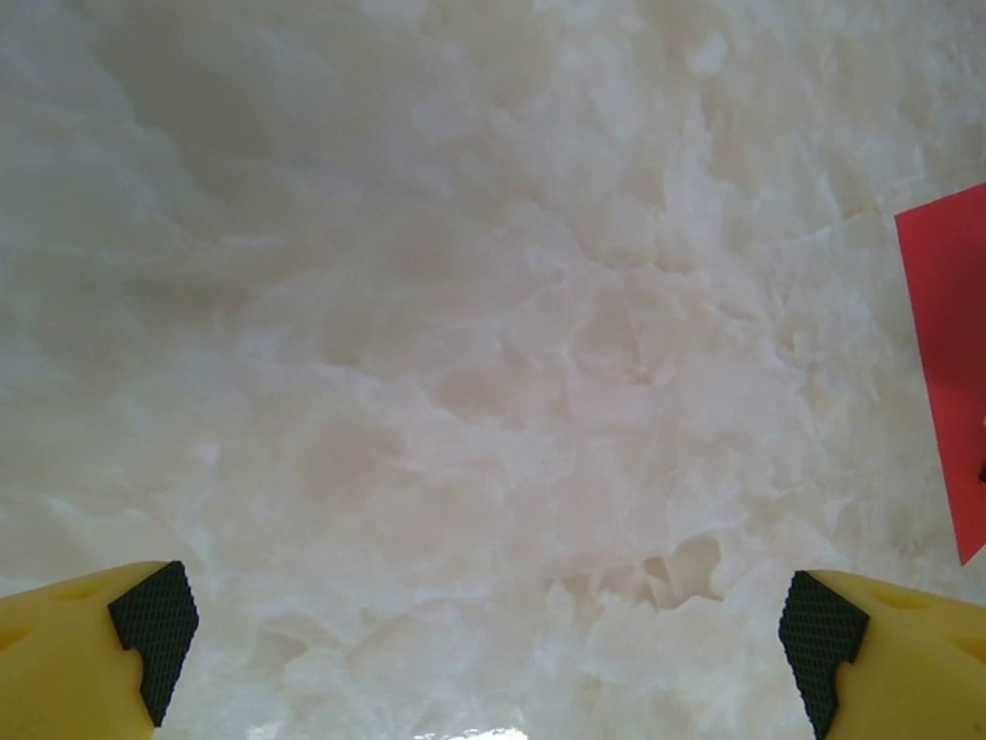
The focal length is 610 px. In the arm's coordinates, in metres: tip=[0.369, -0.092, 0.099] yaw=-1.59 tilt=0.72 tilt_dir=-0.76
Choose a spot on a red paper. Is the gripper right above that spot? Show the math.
Red paper: pixel (943, 235)
Where the gripper would land: (330, 513)
Gap right in the picture ≈ 0.332 m
Gap up in the picture ≈ 0.125 m
Picture right, in the arm's axes = (cos(yaw), sin(yaw)) = (cos(-1.59), sin(-1.59)) = (-0.019, -1.000)
Picture up, in the arm's axes = (-sin(yaw), cos(yaw)) = (1.000, -0.019)
Move = gap right × picture right + gap up × picture up = 0.332 × (-0.019, -1.000) + 0.125 × (1.000, -0.019) = (0.119, -0.334) m
New position = tip + move = (0.369, -0.092) + (0.119, -0.334) = (0.488, -0.426) m
Distance to move = √(0.119² + (-0.334)²) = 0.355 m
Lined up (within 0.02 m)? 0.355 ≥ 0.02, so no
